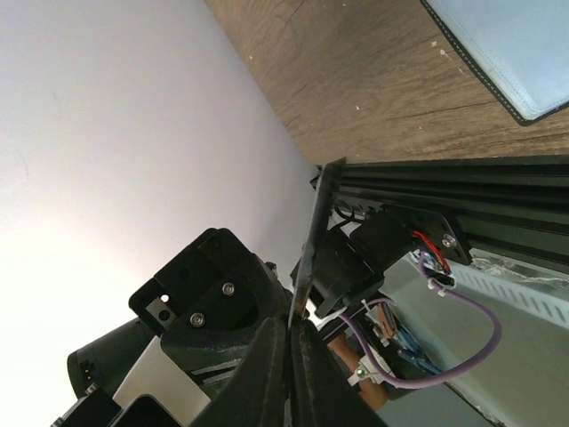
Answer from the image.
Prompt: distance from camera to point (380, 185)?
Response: 43.9 cm.

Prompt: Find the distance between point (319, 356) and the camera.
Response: 7.0 cm.

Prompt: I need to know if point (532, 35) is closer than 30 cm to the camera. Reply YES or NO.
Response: YES.

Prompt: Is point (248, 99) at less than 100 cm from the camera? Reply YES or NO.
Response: YES.

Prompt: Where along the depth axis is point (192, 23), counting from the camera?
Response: 62.3 cm.

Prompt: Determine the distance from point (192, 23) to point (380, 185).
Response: 46.0 cm.

